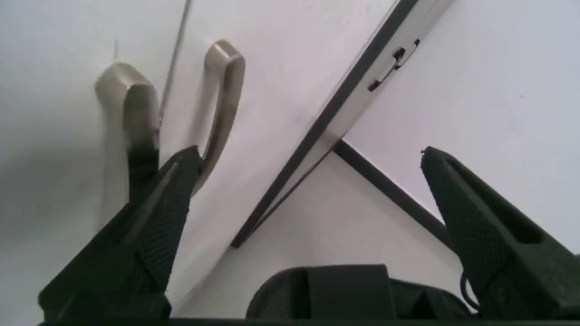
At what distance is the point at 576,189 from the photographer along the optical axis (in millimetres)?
805
